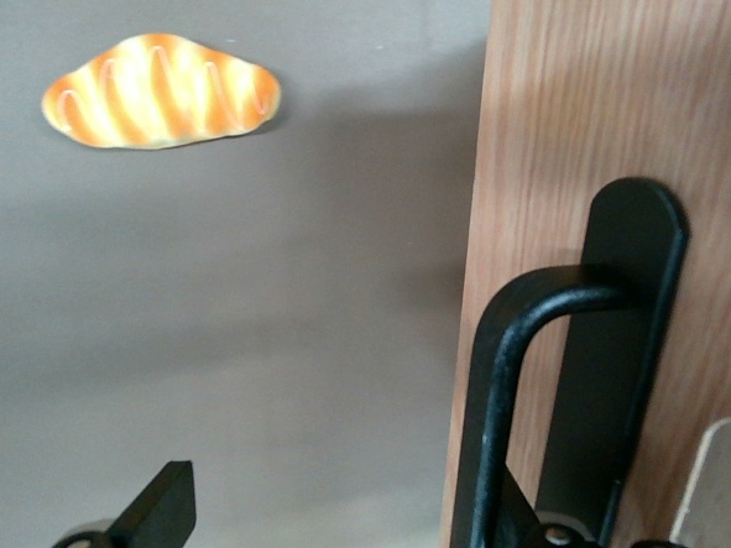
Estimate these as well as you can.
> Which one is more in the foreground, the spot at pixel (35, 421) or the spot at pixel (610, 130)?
The spot at pixel (610, 130)
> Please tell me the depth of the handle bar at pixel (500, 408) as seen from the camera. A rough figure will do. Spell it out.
Eleven centimetres
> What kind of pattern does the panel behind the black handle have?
Streaky wood grain
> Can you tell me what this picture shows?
A bread-shaped object with orange and cream stripes sits on a plain grey surface, next to a wooden panel with a black handle.
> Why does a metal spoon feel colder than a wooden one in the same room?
Metal conducts heat away from your hand faster than wood does.
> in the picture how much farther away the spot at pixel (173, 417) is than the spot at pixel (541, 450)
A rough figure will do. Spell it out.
Twenty-three centimetres
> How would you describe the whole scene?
A plain grey surface fills the left side, with what looks like a toy bread roll near the top. On the right is a wood-grain panel with a black handle mounted on a rounded backplate. Dark gripper parts poke in along the bottom edge, and soft shadows fall across the grey area.
